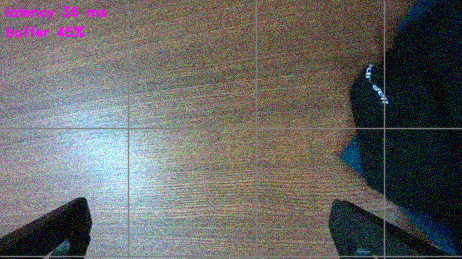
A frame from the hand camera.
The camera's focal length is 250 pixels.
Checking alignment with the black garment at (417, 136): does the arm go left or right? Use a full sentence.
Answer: To line up with the black garment at (417, 136), the gripper must shift right.
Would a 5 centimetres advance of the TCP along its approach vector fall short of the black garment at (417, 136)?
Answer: yes
